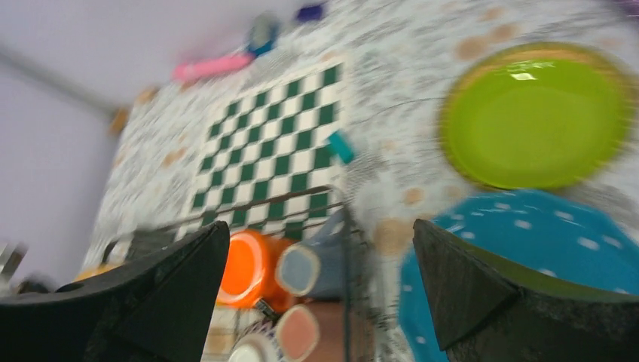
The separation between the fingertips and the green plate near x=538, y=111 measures 298 mm.
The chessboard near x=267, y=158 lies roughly 405 mm from the fingertips.
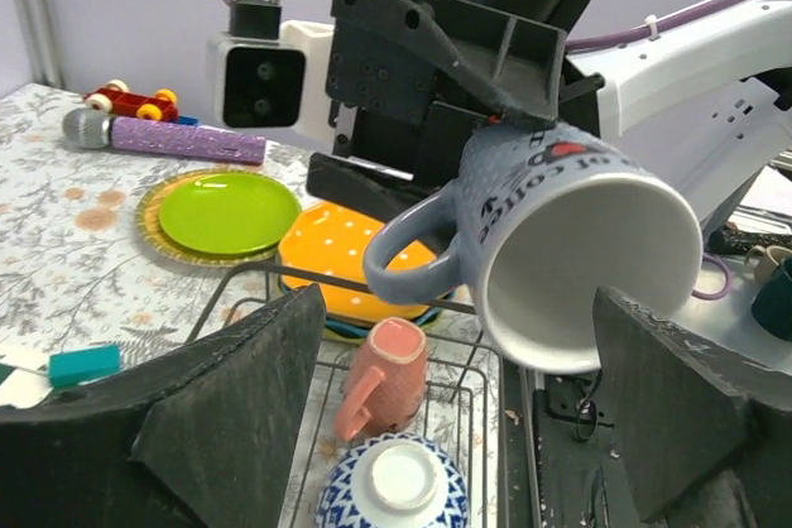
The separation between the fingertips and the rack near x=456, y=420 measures 401 mm.
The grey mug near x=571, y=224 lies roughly 45 mm from the fingertips.
